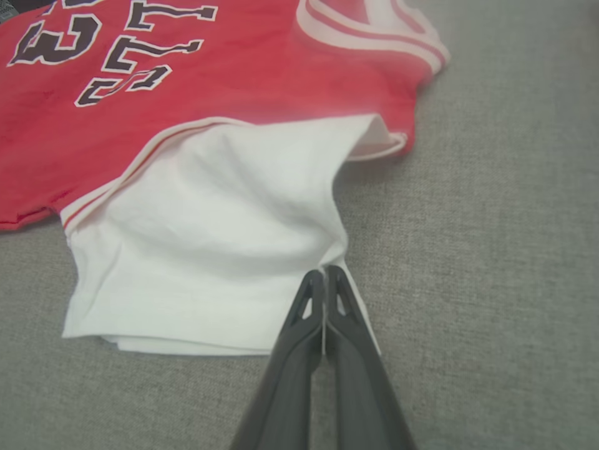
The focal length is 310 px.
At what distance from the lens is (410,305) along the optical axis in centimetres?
10.4

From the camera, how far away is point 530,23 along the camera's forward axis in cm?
14.0

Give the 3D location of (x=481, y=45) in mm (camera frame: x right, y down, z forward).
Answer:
(87, -86, 141)

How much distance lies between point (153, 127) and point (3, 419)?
0.143 metres

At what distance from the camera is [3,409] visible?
13.0 cm

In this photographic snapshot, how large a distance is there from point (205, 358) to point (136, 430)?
0.034 meters

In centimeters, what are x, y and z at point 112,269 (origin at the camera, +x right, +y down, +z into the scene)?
(-7.4, 1.8, 12.7)

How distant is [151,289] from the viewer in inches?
4.78

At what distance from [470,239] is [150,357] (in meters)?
0.124

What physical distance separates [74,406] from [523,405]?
15.6cm

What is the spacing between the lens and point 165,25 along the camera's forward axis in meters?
0.202

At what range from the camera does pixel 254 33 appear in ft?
0.596

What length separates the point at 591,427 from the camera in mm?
80

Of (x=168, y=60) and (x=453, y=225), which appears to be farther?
(x=168, y=60)

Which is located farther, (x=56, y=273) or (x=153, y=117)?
(x=153, y=117)

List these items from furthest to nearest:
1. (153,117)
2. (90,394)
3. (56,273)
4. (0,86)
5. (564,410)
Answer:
(0,86)
(153,117)
(56,273)
(90,394)
(564,410)

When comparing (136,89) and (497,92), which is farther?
(136,89)

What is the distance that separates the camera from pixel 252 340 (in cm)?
10.7

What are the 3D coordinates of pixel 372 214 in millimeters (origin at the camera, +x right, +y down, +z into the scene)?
(29, -4, 118)

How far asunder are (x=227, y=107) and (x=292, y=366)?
0.128 metres

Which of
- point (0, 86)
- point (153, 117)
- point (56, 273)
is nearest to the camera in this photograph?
point (56, 273)

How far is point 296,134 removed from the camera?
3.85 inches
